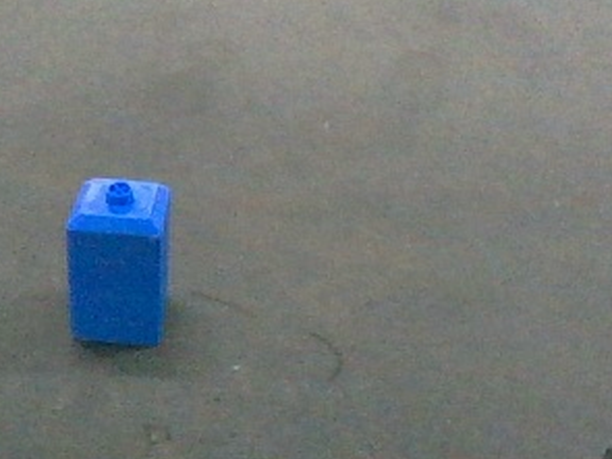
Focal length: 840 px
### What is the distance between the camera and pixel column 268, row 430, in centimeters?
~38.3 cm

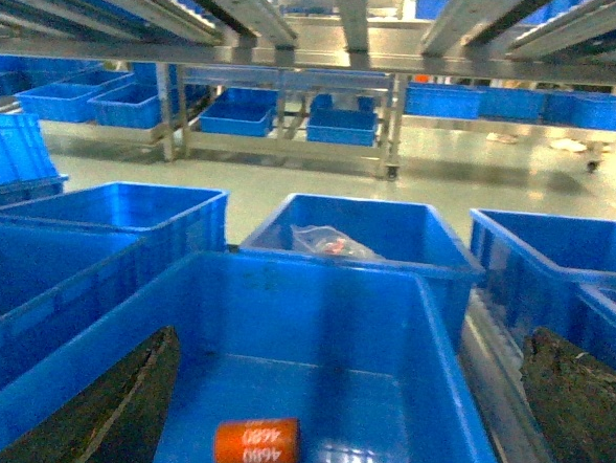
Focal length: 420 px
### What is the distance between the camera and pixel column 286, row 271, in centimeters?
~57.6 cm

